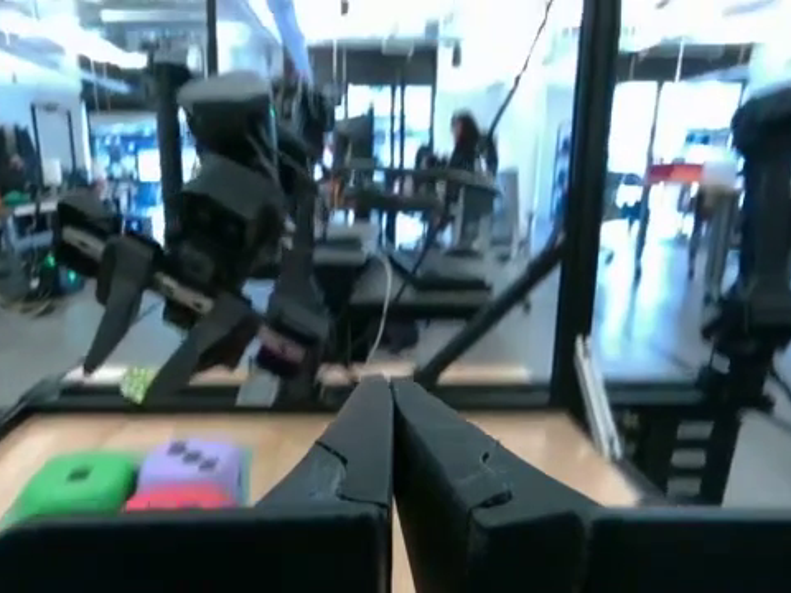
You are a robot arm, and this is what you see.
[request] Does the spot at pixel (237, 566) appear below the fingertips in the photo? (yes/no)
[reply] yes
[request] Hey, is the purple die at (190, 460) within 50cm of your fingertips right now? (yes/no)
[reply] yes
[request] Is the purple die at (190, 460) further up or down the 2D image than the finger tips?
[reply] down
